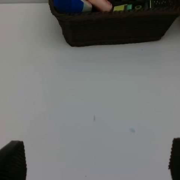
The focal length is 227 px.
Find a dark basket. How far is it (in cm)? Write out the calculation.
Pixel: (116, 28)
Edge pixels: (59, 23), (172, 23)
Span in the image = 172 - 59 = 113 px
Physical span: about 24.8 cm
Distance = focal length * physical span / span in the image = 227 * 24.8 / 113 = 49.8 cm
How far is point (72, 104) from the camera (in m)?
0.44
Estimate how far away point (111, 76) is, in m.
0.49
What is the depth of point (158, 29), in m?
0.52
